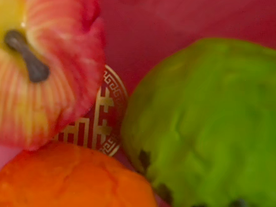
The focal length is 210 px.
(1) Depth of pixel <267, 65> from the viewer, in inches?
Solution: 3.0 inches.
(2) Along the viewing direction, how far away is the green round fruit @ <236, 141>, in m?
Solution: 0.069 meters.
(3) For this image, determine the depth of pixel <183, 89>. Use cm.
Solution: 7.9 centimeters.
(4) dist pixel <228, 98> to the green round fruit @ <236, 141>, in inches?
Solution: 0.5 inches.
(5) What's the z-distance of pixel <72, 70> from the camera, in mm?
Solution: 52 millimeters.
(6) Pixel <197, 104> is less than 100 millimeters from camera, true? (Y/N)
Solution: Y.
